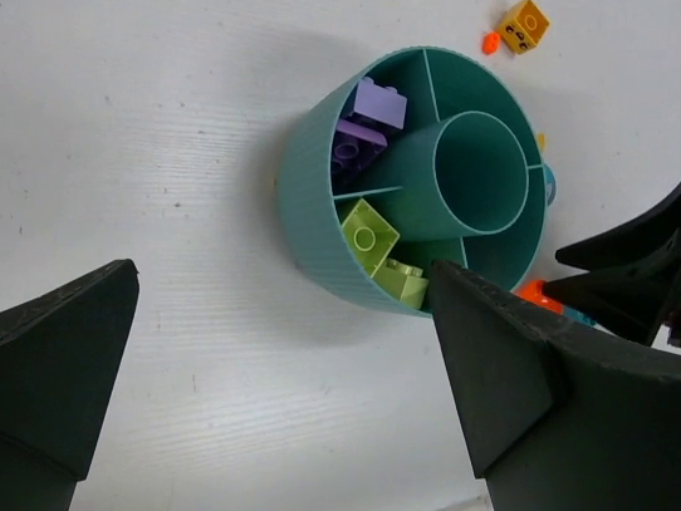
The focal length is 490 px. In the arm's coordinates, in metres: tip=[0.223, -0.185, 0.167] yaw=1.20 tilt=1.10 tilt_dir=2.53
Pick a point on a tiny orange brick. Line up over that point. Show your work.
Tiny orange brick: at (491, 40)
Where the gripper would land: (179, 283)
Gap right in the picture ≈ 0.248 m
Gap up in the picture ≈ 0.201 m
Picture right, in the arm's axes = (cos(yaw), sin(yaw)) = (cos(1.20), sin(1.20)) = (0.362, 0.932)
Picture up, in the arm's axes = (-sin(yaw), cos(yaw)) = (-0.932, 0.362)
Move = gap right * picture right + gap up * picture up = 0.248 * (0.362, 0.932) + 0.201 * (-0.932, 0.362) = (-0.098, 0.304) m
Goal = tip + move = (0.223, -0.185) + (-0.098, 0.304) = (0.125, 0.119) m
Distance to move = sqrt((-0.098)^2 + 0.304^2) = 0.319 m
Lined up to begin with (within 0.02 m)? 0.319 >= 0.02, so no
